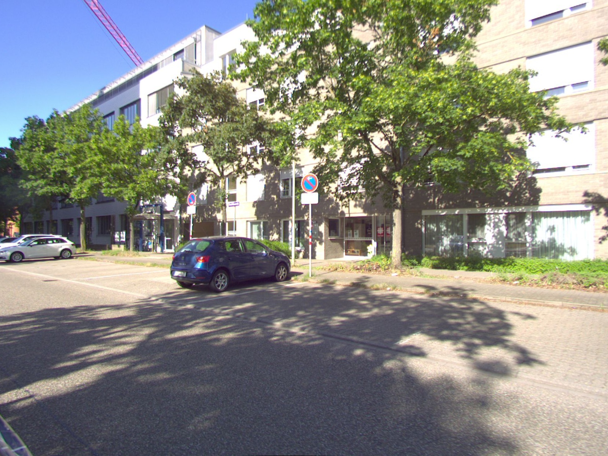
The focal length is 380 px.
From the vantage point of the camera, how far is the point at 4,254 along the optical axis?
21.4 m

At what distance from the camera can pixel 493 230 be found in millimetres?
16065

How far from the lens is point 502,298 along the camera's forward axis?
330 inches

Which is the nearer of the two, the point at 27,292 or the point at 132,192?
the point at 27,292

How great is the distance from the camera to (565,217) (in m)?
14.6

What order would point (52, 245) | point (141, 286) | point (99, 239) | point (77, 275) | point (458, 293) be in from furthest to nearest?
point (99, 239) → point (52, 245) → point (77, 275) → point (141, 286) → point (458, 293)

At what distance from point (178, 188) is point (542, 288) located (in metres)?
21.5

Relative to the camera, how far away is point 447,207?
55.8ft

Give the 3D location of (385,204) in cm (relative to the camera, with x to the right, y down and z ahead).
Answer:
(344, -96, 1621)

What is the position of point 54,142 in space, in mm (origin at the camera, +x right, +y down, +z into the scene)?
(-18585, -6199, 27516)

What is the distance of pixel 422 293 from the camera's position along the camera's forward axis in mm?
9329

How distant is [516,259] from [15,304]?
14.4 metres

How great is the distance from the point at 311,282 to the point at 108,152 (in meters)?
15.8

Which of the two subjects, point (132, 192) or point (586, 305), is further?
point (132, 192)

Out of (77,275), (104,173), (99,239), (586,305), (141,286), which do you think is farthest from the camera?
(99,239)

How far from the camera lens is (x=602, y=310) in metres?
7.19

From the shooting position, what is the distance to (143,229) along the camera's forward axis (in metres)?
34.2

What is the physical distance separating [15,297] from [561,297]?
12.6 m

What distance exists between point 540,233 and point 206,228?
24147 millimetres

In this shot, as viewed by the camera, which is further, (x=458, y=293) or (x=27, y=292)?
(x=27, y=292)

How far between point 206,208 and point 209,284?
19432 millimetres

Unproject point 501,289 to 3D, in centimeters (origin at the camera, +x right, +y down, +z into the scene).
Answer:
(462, 140, 909)

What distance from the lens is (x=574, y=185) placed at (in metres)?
14.2
